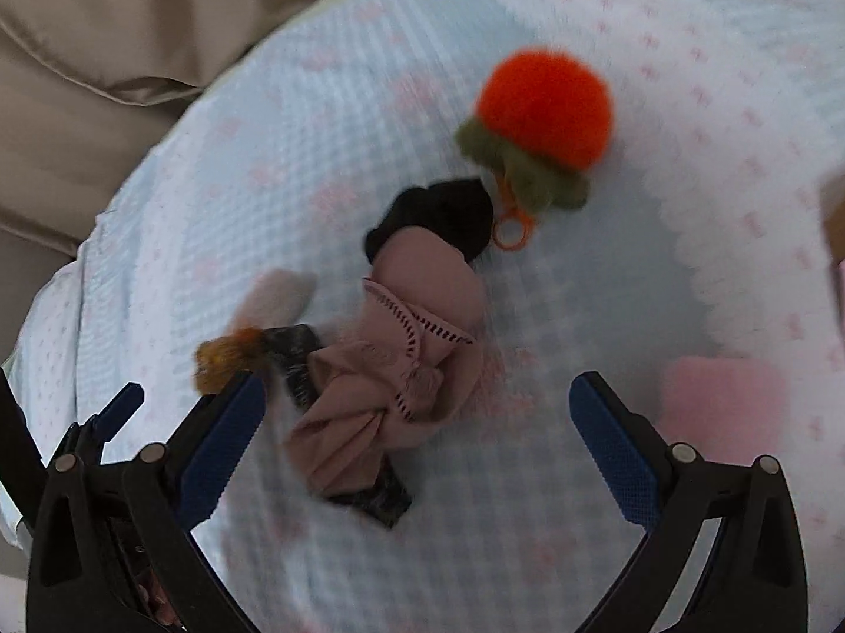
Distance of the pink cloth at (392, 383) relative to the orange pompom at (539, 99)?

14.8 centimetres.

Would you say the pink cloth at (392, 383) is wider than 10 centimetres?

No.

